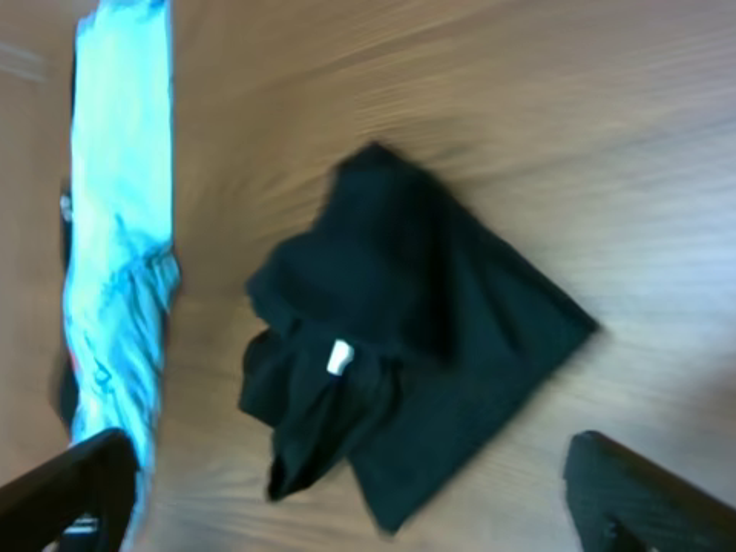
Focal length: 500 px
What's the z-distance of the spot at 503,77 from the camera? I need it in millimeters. 337mm
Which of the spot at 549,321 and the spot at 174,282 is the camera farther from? The spot at 174,282
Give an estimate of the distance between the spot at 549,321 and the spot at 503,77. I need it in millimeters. 166mm
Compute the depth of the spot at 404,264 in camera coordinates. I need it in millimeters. 304mm
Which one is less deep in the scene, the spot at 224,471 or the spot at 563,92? The spot at 563,92
